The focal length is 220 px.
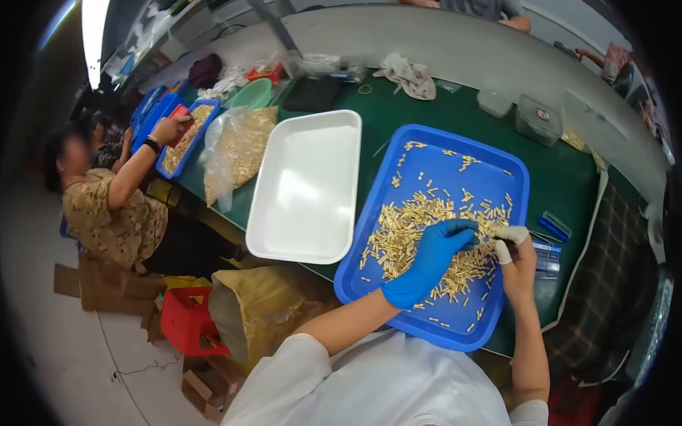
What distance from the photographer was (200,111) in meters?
0.771

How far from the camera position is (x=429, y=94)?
0.469 m

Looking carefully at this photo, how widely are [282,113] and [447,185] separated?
0.500m

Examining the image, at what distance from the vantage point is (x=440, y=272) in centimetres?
27.8

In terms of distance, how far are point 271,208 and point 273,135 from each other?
186 mm

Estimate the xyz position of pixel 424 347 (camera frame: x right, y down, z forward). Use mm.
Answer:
(132, 208, 286)

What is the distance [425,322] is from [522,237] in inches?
8.45

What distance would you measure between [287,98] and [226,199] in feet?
1.160

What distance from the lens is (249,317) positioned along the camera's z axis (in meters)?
0.665

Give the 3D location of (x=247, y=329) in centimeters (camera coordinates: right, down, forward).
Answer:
(-32.4, 40.2, 65.0)

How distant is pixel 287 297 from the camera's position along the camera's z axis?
83.2 centimetres

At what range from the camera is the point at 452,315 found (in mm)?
330

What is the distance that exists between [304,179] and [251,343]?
591 millimetres

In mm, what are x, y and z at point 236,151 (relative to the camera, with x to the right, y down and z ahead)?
(-279, -167, 537)

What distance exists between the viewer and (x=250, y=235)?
1.514 ft

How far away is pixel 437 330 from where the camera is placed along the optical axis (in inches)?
12.62

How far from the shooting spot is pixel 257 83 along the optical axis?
63.7 centimetres

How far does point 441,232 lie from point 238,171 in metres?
0.497
